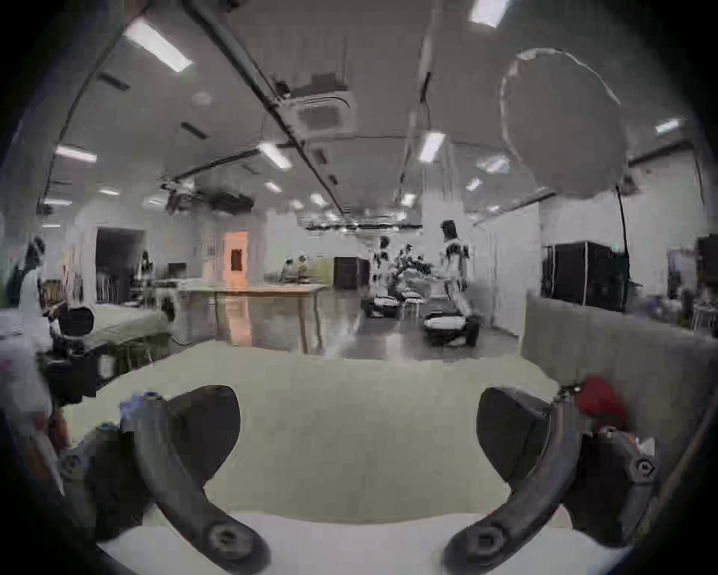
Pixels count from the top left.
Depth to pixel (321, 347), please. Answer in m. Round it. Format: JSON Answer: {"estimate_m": 2.5}
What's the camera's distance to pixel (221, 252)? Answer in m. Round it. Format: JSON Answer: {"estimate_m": 6.9}
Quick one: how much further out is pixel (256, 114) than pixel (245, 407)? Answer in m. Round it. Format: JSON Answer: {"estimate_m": 2.9}
